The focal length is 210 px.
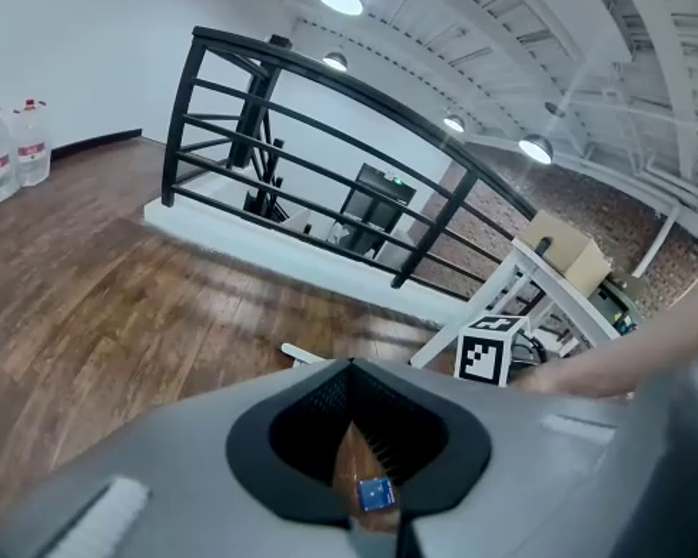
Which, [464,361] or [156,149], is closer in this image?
[464,361]

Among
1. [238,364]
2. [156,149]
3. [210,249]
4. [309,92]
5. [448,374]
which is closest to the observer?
[238,364]

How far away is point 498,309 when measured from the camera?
140.3cm

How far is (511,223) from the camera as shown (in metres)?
3.604

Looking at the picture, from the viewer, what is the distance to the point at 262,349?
0.777 metres

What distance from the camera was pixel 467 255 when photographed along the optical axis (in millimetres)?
4370

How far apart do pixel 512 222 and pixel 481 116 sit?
2.932 metres

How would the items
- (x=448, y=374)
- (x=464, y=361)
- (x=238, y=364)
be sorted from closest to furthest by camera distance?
(x=464, y=361)
(x=238, y=364)
(x=448, y=374)

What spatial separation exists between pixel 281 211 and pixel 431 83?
5018 mm

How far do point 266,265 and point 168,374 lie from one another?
707 millimetres

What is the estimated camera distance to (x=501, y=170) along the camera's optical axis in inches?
157.16

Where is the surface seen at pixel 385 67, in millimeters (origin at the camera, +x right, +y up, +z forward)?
(923, 5084, 3780)

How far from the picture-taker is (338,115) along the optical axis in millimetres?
4241

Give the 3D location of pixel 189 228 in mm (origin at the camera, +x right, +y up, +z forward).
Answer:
(-841, 251, 959)

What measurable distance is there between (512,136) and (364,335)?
5.760m

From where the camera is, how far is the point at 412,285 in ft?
4.820

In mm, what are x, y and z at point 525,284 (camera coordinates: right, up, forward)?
(1212, -61, 1254)

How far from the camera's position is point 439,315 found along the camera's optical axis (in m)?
1.472

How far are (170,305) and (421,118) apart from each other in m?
1.287

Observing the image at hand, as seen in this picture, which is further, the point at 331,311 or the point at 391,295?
the point at 391,295

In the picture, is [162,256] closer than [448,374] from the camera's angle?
Yes

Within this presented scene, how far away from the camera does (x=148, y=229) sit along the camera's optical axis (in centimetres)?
85.6

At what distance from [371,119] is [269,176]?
3.122 metres
